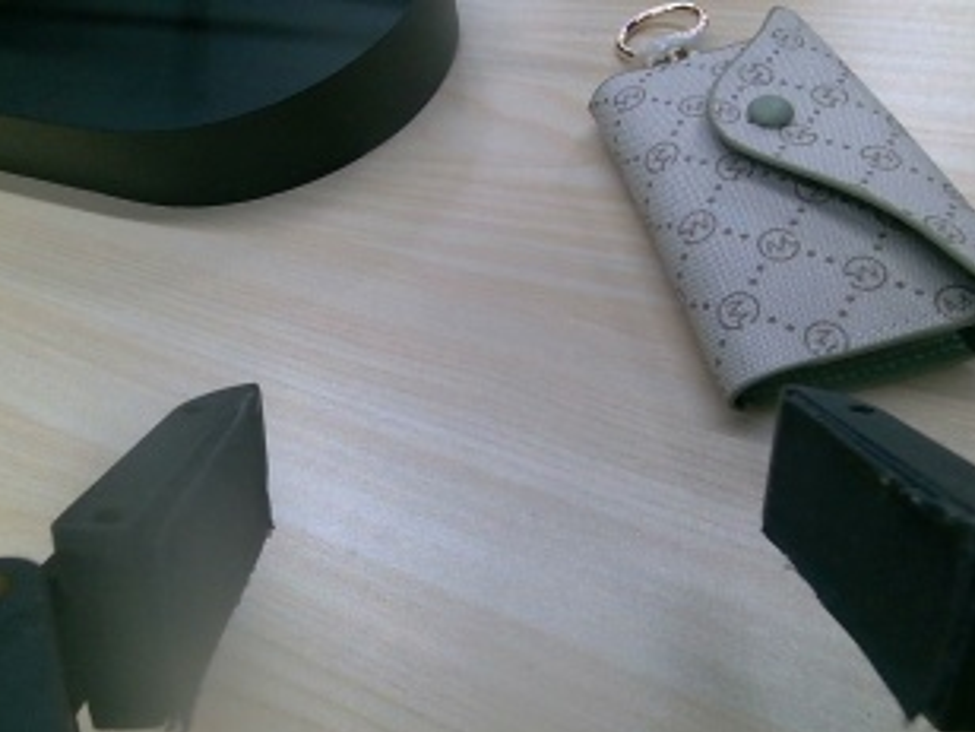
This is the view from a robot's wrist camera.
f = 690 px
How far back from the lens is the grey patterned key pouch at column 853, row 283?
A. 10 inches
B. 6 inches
B.

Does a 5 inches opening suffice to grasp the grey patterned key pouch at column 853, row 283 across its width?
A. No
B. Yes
B.

